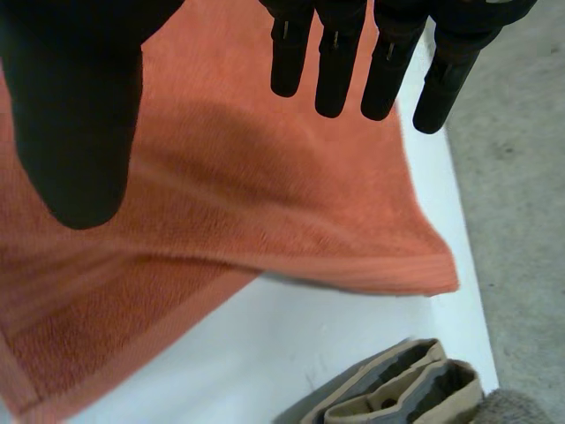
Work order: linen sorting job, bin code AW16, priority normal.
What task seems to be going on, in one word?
folding
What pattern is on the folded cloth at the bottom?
beige and grey stripes
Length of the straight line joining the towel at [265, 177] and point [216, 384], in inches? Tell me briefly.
About 5.2 inches, straight-line.
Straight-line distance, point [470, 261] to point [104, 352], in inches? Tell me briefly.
Close to 20.1 inches.
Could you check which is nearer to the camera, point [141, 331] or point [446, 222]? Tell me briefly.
Point [141, 331], I think.
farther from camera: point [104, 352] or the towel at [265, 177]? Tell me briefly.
the towel at [265, 177]
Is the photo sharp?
No, it looks somewhat soft and grainy.
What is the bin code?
AW16
